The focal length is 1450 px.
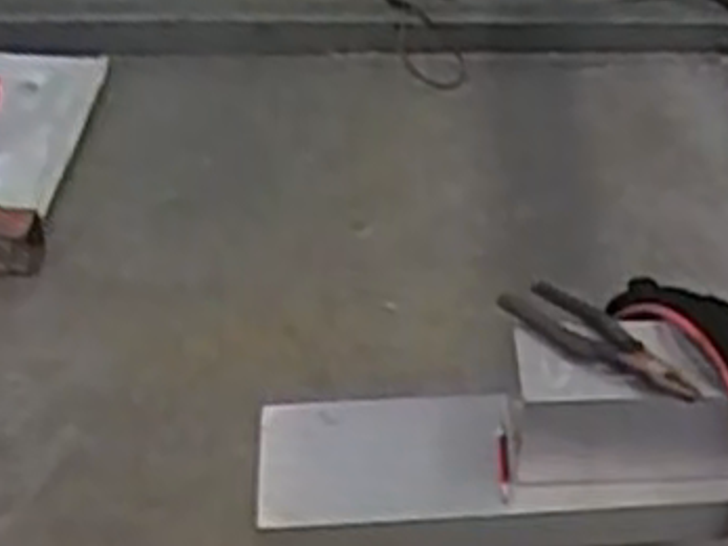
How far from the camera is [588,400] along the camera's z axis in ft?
3.77

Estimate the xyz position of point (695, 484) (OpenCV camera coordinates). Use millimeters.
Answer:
(272, 174, 1168)

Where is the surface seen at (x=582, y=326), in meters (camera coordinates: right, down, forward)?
(0.185, 0.046, 1.214)

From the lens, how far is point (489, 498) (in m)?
1.19

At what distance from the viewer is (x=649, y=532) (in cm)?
118.6

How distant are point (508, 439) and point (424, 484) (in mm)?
79

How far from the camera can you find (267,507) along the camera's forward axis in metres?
1.19

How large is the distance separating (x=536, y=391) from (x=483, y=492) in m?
0.10

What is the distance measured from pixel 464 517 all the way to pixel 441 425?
110 millimetres

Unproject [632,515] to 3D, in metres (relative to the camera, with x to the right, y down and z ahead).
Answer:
(0.221, 0.200, 1.175)

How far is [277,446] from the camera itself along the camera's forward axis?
4.127 ft

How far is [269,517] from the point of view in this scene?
118.5cm

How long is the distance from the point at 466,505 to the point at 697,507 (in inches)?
7.50

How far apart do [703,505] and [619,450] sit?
0.280 ft

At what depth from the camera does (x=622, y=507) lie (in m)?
1.17

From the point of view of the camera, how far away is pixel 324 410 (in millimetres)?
1277

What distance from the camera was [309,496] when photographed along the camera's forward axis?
1.20 metres
